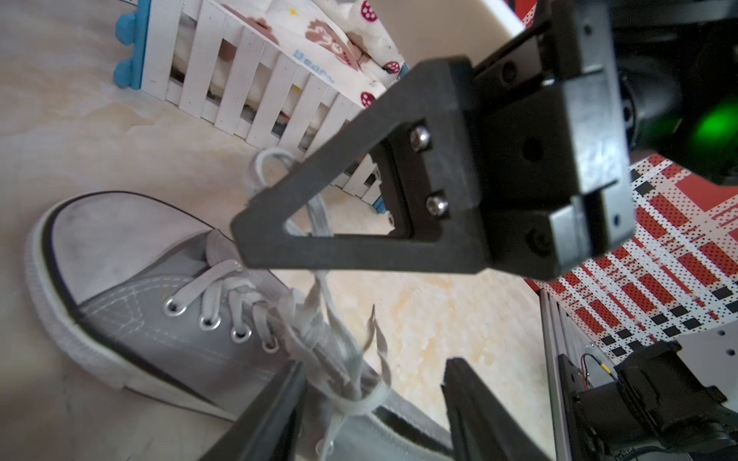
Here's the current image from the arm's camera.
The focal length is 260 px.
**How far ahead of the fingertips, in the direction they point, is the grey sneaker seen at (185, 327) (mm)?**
26

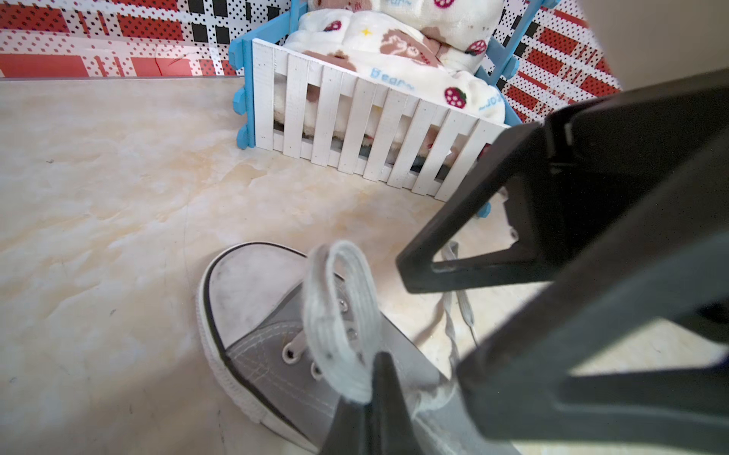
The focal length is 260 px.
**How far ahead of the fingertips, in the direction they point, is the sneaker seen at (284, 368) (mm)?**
20

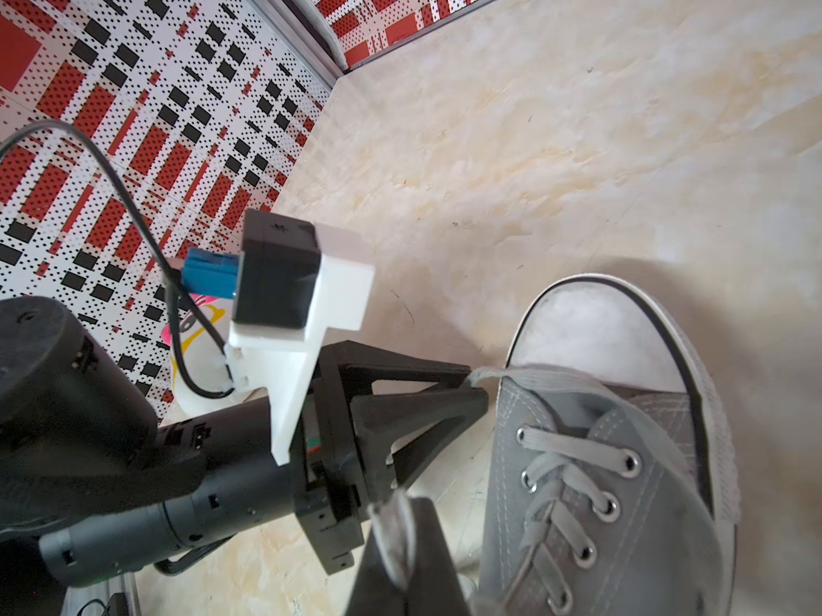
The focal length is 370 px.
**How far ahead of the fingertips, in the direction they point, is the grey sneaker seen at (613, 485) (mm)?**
33

